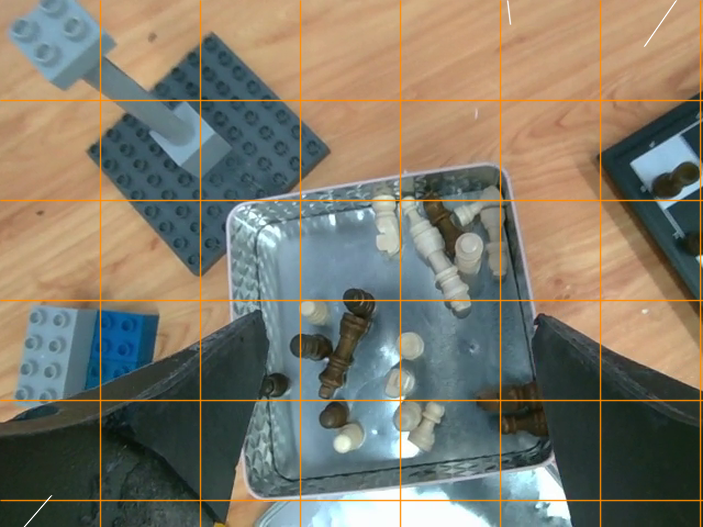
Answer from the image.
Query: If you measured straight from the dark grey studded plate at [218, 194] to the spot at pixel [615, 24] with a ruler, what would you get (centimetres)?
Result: 30.3
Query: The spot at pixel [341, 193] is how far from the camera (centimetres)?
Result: 30.0
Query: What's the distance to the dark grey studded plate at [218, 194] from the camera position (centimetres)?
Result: 34.3
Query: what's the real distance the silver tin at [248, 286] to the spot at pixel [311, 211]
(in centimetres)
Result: 6.4
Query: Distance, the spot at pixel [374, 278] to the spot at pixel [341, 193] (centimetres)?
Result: 6.1
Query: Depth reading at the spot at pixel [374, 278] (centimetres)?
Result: 32.1
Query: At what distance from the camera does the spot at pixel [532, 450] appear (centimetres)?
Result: 27.5
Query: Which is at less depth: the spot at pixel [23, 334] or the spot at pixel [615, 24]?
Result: spot at pixel [615, 24]
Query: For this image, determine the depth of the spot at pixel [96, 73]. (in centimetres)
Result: 23.8
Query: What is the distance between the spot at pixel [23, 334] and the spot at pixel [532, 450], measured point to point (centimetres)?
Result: 36.2
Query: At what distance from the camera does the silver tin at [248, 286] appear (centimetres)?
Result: 31.3
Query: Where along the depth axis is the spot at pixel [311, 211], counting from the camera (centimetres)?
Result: 32.6
